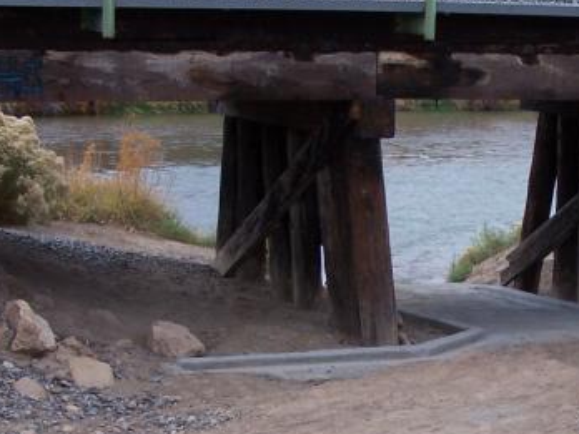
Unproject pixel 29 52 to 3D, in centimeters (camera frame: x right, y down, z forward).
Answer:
(-178, -113, 971)

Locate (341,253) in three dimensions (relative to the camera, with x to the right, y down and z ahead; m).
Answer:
(0.42, 0.29, 10.91)

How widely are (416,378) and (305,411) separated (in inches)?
47.0

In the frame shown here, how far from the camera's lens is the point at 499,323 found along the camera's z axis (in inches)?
469

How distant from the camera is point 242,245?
41.8 ft

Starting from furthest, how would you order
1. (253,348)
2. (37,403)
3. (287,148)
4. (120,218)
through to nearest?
(120,218)
(287,148)
(253,348)
(37,403)

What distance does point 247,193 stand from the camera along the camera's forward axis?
43.9 ft

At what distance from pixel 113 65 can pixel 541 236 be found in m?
5.97

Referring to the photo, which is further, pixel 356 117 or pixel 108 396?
pixel 356 117

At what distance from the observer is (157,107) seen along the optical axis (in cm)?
3854

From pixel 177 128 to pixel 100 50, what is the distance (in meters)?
25.4

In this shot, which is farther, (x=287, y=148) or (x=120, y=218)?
(x=120, y=218)

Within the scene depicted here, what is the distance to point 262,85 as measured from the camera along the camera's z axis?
10.2 m

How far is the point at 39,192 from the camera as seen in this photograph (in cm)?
1776

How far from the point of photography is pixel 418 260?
2051 centimetres

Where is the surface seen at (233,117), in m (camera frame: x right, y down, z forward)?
(-0.52, -0.94, 13.19)

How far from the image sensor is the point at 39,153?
712 inches

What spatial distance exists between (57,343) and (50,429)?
1303 mm

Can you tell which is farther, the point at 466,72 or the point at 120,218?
the point at 120,218

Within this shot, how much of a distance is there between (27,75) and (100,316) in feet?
6.13

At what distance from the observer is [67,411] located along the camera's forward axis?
8.47 metres

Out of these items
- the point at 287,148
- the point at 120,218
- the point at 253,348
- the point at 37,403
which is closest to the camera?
the point at 37,403

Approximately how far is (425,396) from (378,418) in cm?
69
